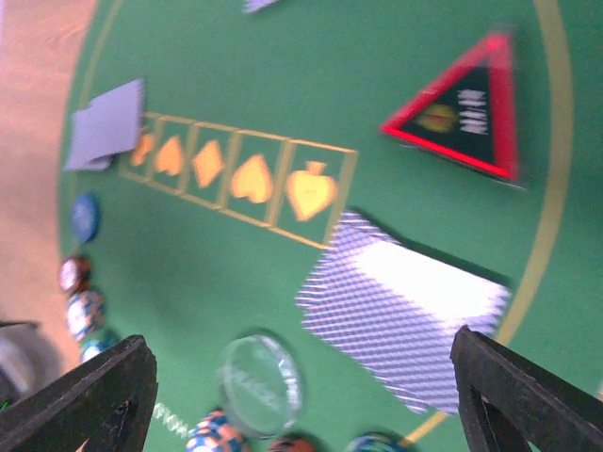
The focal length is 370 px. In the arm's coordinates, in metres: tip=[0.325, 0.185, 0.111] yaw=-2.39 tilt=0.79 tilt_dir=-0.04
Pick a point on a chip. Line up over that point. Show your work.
Chip: pixel (73, 273)
Going straight down, the gripper lands at: (421, 309)
Gap right in the image ≈ -0.323 m
Gap up in the image ≈ 0.010 m
Image right, in the arm's axes = (cos(yaw), sin(yaw)) = (cos(-2.39), sin(-2.39)) = (-0.731, -0.683)
Image up, in the arm's axes = (-sin(yaw), cos(yaw)) = (0.683, -0.731)
Move = gap right × image right + gap up × image up = -0.323 × (-0.731, -0.683) + 0.010 × (0.683, -0.731) = (0.243, 0.213) m
Goal = tip + move = (0.325, 0.185) + (0.243, 0.213) = (0.568, 0.398) m
Distance to move = √(0.243² + 0.213²) = 0.323 m
Lined up before the move (within 0.02 m)? 0.323 ≥ 0.02, so no
